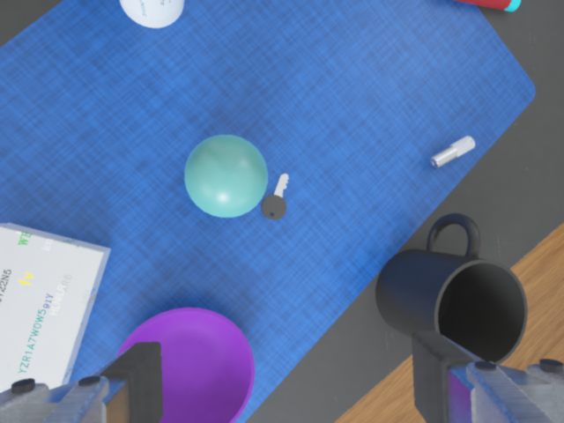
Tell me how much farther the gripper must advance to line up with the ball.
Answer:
155 millimetres.
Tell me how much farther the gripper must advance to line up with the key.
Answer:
229 millimetres.
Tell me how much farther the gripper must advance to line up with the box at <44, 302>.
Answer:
160 millimetres.
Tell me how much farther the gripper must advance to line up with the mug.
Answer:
250 millimetres.
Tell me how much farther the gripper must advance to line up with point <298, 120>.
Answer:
237 millimetres.
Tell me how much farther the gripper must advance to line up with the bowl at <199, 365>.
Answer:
213 millimetres.
